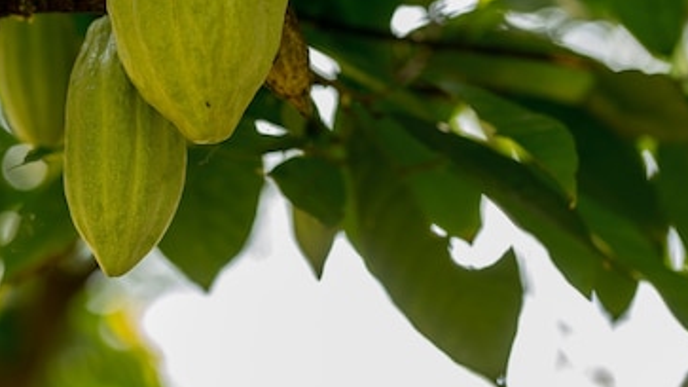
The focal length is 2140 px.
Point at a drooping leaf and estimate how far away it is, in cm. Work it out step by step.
Pixel: (429, 266)
Endpoints: (347, 154), (505, 370)
Apparent span = √((505 - 347)² + (370 - 154)²) = 268 px
Real span ≈ 18.2 cm
Depth = focal length × real span / apparent span = 2140 × 18.2 / 268 = 145.3 cm
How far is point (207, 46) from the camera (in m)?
1.127
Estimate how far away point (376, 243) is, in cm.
149.3
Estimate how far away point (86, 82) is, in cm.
122.8
